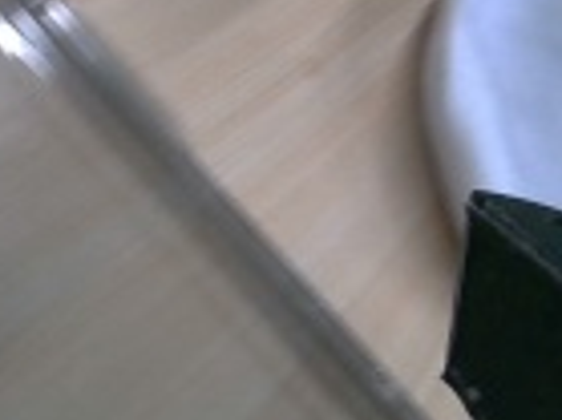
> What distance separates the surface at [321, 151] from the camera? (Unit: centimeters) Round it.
20 cm
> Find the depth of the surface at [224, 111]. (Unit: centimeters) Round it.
18 cm
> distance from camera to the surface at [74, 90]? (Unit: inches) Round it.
6 in
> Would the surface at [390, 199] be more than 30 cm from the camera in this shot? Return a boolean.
False
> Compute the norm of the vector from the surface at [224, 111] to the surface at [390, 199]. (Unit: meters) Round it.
0.04 m
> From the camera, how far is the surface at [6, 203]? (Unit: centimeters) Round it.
14 cm
